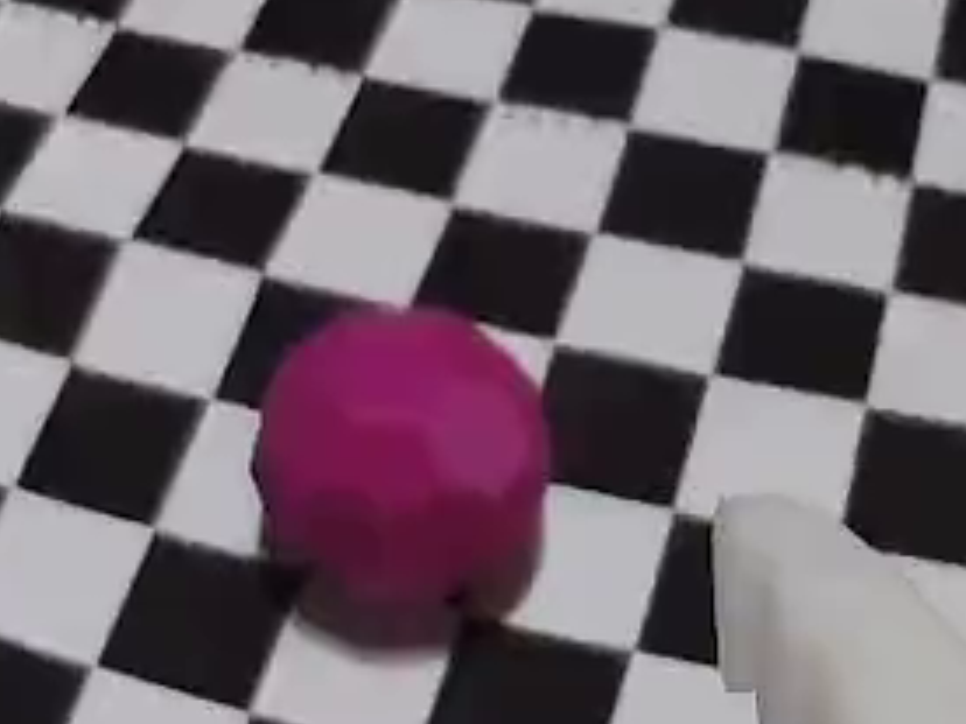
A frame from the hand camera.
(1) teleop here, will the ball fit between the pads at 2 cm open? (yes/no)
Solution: No
